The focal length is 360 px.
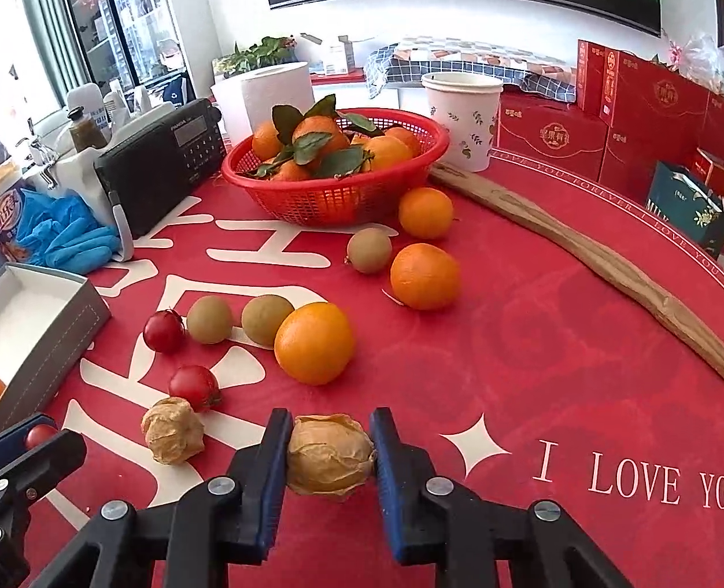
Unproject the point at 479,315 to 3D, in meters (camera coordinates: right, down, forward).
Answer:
(0.062, 0.010, 0.181)

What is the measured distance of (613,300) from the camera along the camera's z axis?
0.180m

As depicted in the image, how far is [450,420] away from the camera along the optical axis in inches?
5.54

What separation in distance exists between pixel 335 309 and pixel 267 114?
27.9 cm

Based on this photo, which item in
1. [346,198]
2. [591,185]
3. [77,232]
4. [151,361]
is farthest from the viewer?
[591,185]

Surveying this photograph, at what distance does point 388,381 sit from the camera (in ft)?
0.517

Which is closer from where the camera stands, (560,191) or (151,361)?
(151,361)

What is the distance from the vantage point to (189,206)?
1.038ft

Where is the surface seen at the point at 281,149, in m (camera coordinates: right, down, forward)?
(-0.062, -0.118, 0.267)

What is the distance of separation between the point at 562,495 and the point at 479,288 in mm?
119

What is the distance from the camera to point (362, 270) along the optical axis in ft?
0.669

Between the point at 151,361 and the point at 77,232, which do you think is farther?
the point at 77,232

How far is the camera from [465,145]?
0.931 ft

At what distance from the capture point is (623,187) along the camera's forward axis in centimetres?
100.9

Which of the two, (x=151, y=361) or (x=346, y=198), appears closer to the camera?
(x=151, y=361)

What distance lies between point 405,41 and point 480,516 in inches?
66.63

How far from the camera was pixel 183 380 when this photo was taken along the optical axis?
0.475 ft

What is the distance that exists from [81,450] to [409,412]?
146mm

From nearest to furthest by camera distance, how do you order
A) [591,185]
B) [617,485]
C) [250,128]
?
[617,485], [591,185], [250,128]

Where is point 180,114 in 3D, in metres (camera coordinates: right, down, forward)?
(-0.179, -0.190, 0.299)

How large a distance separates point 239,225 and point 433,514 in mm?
256

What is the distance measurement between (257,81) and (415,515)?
37.7cm

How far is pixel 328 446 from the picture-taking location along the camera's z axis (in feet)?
0.314
